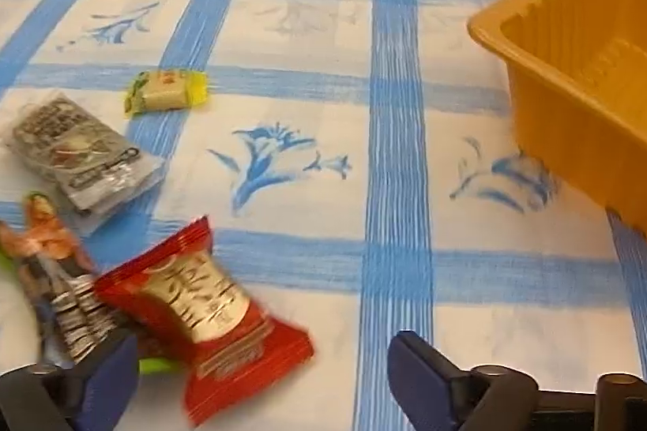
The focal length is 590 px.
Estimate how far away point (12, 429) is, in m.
0.072
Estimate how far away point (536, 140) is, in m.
0.255
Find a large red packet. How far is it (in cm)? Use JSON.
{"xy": [205, 318], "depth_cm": 18.7}
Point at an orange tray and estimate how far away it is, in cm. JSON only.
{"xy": [621, 40], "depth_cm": 33.3}
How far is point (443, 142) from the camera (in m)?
0.276
